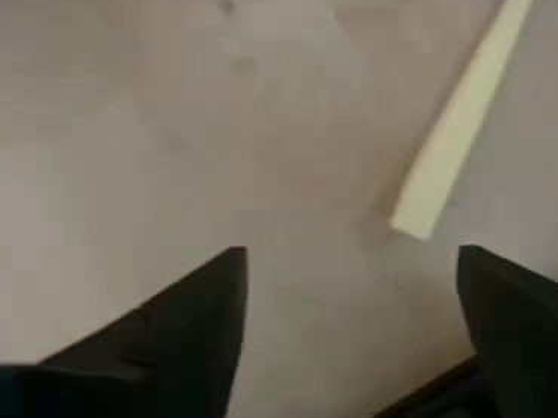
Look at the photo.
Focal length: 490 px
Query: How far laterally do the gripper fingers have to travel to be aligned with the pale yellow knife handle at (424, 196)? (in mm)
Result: Right by 43 mm.
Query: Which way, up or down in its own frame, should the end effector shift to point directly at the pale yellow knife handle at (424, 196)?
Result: Down.
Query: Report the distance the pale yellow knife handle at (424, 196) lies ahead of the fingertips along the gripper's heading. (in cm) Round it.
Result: 11 cm.
